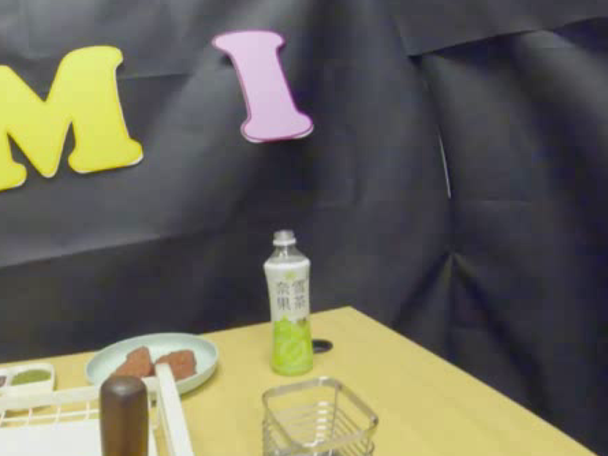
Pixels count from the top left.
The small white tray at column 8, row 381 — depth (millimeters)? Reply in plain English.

The depth of the small white tray at column 8, row 381 is 508 mm.

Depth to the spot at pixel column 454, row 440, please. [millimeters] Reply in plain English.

The camera sees the spot at pixel column 454, row 440 at a depth of 387 mm.

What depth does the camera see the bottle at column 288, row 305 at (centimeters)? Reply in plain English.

Looking through the camera, the bottle at column 288, row 305 is about 56.7 cm away.

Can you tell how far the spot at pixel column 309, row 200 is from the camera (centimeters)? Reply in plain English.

The range from the camera to the spot at pixel column 309, row 200 is 93.7 cm.

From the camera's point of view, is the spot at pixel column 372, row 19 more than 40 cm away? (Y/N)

Y

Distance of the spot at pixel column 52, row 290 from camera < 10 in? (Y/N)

N

